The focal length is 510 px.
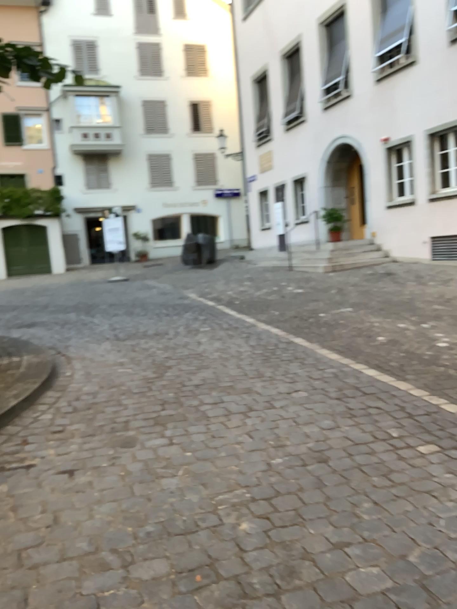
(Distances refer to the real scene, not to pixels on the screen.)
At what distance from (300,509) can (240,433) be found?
95 cm

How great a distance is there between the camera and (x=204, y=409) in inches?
149

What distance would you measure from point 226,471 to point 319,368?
2.25m

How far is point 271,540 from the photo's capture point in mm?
2189

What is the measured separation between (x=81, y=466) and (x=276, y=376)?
2.18 metres

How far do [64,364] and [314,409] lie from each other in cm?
252

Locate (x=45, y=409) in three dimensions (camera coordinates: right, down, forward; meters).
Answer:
(-1.34, 0.82, 3.78)

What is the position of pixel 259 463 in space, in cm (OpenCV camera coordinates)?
(18, 94, 289)

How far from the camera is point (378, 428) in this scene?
134 inches

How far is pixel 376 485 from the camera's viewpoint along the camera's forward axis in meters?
2.65

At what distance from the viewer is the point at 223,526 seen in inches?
90.4

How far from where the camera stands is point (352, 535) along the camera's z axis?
7.27ft

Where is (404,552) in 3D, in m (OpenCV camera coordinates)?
(0.73, 1.04, 2.10)

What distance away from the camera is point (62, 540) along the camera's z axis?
7.23ft

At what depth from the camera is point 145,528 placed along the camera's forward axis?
2281 millimetres

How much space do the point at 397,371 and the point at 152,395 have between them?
225 cm

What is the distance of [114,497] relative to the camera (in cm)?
254
